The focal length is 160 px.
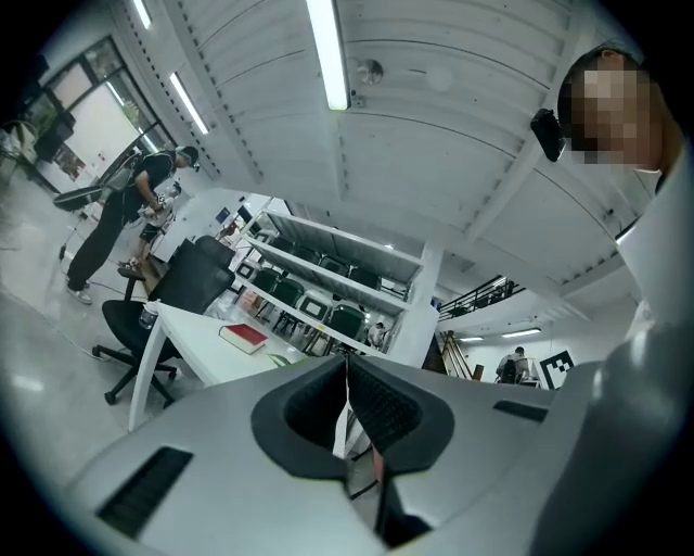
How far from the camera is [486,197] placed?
148.9cm

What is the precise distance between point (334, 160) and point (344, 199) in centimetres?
78.7

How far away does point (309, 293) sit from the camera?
153.6 cm

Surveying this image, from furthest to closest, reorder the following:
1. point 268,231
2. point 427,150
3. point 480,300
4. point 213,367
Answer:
point 480,300 → point 268,231 → point 427,150 → point 213,367

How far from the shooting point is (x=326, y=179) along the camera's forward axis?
8.207 feet

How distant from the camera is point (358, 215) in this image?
251.6cm

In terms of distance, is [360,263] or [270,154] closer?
[360,263]

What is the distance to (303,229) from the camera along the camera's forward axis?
192.3 centimetres

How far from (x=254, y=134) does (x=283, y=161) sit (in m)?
0.72

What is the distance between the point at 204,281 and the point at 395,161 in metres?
2.31

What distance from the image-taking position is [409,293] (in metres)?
1.91

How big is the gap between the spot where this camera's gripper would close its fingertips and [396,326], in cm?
177.4

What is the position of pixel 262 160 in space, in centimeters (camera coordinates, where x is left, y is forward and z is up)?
(161.0, 259.4, 217.7)

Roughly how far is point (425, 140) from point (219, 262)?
7.446ft

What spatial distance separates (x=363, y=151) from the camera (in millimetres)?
1791

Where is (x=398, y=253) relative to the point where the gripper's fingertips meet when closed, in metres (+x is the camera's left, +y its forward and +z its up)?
(-0.476, 1.374, 0.236)

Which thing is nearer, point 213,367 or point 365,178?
point 213,367

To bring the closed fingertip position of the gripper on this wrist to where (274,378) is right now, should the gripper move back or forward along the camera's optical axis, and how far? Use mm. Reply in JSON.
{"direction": "back", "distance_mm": 37}

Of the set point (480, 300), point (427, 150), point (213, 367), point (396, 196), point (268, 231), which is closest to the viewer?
point (213, 367)

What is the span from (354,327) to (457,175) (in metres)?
1.98

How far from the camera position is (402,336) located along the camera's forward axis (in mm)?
1591

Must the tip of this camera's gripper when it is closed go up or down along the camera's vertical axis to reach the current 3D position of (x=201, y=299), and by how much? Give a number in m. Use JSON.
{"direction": "down", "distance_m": 0.142}

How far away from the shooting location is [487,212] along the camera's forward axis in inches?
59.76

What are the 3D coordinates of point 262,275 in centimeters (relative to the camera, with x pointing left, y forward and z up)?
(92.1, 169.3, -2.4)

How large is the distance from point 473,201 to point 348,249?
1.67m

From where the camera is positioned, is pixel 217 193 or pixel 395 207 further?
pixel 217 193

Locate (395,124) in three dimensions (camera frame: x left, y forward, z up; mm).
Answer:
(-508, 1327, 1556)
